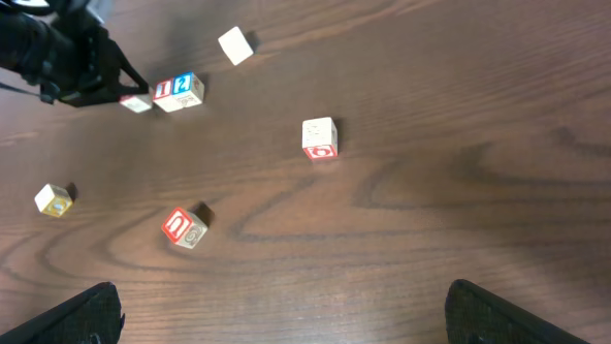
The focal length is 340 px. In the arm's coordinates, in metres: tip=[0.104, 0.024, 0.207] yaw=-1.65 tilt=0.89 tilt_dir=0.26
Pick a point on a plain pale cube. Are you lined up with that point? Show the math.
Plain pale cube: at (235, 47)
Where the gripper would land, going straight down: (376, 318)
Offset right in the picture ≈ -0.141 m
Offset up in the picture ≈ 0.324 m
Picture right, in the arm's axes = (cos(yaw), sin(yaw)) = (cos(-1.65), sin(-1.65)) = (-0.079, -0.997)
Picture up, in the arm's axes = (-sin(yaw), cos(yaw)) = (0.997, -0.079)
Move = offset right × picture right + offset up × picture up = -0.141 × (-0.079, -0.997) + 0.324 × (0.997, -0.079) = (0.334, 0.115) m
New position = tip + move = (0.104, 0.024) + (0.334, 0.115) = (0.438, 0.139) m
Length of the move = √(0.334² + 0.115²) = 0.353 m
Lined up (within 0.02 m)? 0.353 ≥ 0.02, so no
